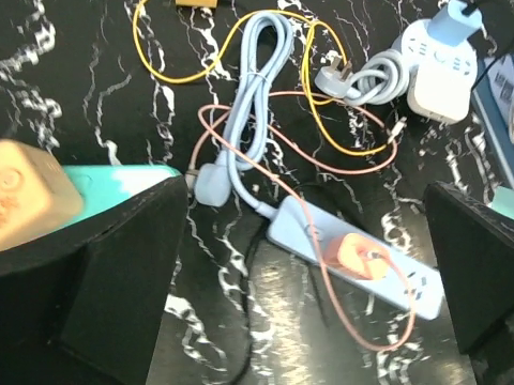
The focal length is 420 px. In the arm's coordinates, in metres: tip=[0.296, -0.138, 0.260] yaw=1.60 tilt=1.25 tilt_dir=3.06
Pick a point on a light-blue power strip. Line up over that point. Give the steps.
Light-blue power strip: at (289, 232)
Going straight down, the gripper lands at: (227, 250)
Offset right in the image ~ 0.049 m
Offset up in the image ~ 0.015 m
Image right, in the arm's axes = (cos(yaw), sin(yaw)) = (cos(1.60), sin(1.60)) = (-0.029, 1.000)
Image up, in the arm's axes = (-sin(yaw), cos(yaw)) = (-1.000, -0.029)
Move = offset right * image right + offset up * image up = 0.049 * (-0.029, 1.000) + 0.015 * (-1.000, -0.029) = (-0.016, 0.049) m
Goal = tip + move = (0.296, -0.138) + (-0.016, 0.049) = (0.280, -0.089) m
Distance to move = sqrt((-0.016)**2 + 0.049**2) = 0.052 m
Already lined up (within 0.02 m)? 0.052 >= 0.02, so no
